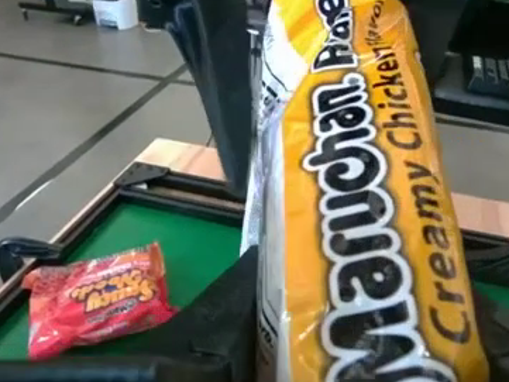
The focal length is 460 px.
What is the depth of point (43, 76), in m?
3.125
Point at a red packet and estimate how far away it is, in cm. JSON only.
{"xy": [97, 302], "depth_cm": 45.6}
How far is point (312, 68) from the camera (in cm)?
9.2
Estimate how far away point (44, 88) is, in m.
2.985
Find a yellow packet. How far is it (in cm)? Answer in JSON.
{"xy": [374, 367], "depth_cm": 5.9}
